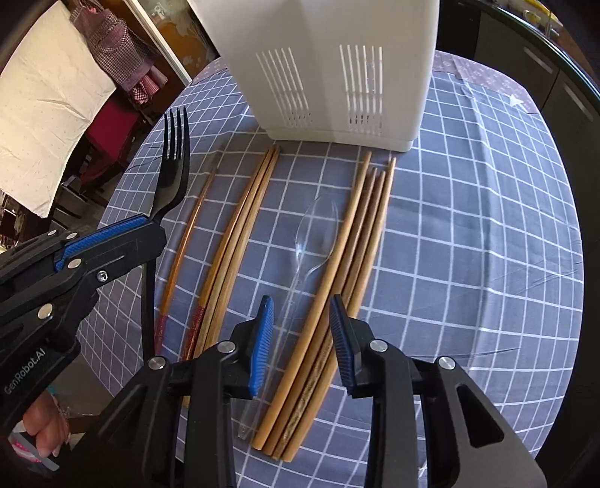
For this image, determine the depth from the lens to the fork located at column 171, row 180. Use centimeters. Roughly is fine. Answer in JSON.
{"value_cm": 10}
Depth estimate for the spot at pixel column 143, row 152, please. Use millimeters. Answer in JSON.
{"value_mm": 268}
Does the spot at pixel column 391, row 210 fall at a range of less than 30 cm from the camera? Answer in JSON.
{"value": true}
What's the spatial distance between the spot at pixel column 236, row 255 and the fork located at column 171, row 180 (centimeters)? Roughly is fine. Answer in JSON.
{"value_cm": 8}
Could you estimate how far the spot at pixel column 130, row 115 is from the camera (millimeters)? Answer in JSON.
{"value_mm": 930}
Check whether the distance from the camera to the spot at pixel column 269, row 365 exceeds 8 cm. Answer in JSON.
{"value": true}
